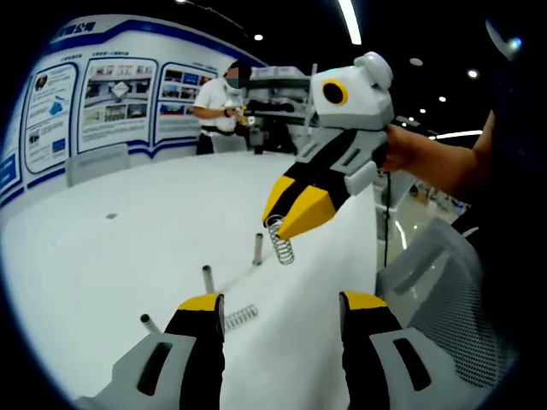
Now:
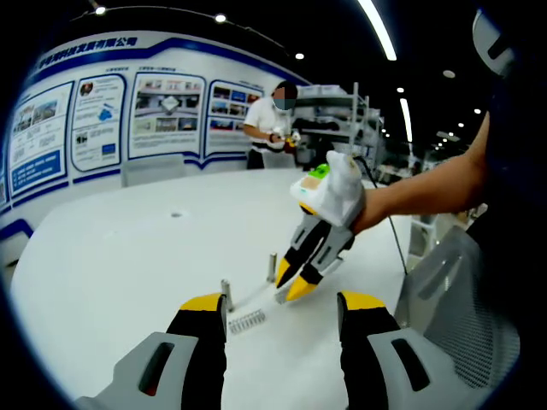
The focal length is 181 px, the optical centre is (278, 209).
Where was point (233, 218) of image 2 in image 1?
[172, 212]
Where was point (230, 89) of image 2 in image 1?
[182, 71]
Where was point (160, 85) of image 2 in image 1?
[111, 71]
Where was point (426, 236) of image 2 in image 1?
[388, 219]
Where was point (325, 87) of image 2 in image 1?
[281, 68]
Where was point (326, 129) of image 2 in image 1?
[280, 110]
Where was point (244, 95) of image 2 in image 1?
[196, 77]
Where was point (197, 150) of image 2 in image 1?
[146, 138]
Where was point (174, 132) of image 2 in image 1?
[123, 120]
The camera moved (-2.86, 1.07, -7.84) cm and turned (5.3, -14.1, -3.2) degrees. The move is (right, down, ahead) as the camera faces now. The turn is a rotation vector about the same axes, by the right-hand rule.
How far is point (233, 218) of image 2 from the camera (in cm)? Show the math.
Match in image 1: (172, 212)
Lens distortion: too large to triangulate
Depth by eye ≈ 53.6 cm
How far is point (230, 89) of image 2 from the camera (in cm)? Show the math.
Match in image 1: (182, 71)
Lens distortion: too large to triangulate
Depth by eye ≈ 210.6 cm
